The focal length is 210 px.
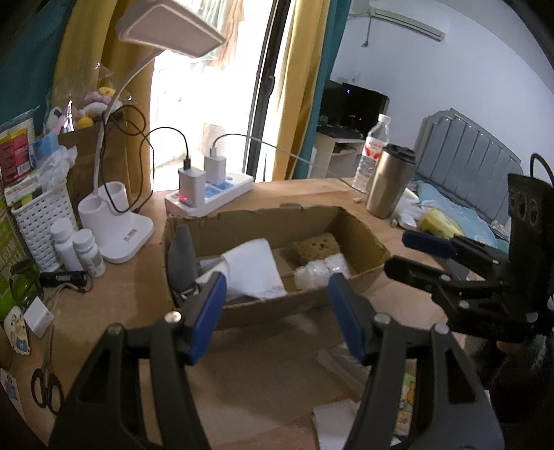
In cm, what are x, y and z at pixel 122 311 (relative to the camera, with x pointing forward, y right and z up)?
(18.4, -17.8, -10.1)

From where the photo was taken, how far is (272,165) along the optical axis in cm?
107.8

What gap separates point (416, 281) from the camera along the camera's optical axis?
121 millimetres

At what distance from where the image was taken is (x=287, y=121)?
3.052 ft

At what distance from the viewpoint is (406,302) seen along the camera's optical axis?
0.879ft

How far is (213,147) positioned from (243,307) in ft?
1.027

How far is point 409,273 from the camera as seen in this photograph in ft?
0.416

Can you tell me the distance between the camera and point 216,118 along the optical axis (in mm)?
1539

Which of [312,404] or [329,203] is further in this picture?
[329,203]

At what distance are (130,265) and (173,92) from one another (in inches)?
66.32

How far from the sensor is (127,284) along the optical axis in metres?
0.214

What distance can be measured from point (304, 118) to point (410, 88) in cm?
146.4

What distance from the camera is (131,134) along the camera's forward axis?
23.9 cm

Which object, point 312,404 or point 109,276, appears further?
point 109,276

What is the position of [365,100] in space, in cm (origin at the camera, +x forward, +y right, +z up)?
(151.9, 79.2, 109.2)

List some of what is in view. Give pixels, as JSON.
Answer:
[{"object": "padded bed headboard", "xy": [464, 145]}]

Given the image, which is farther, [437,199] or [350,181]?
[437,199]

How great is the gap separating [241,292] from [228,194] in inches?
9.52
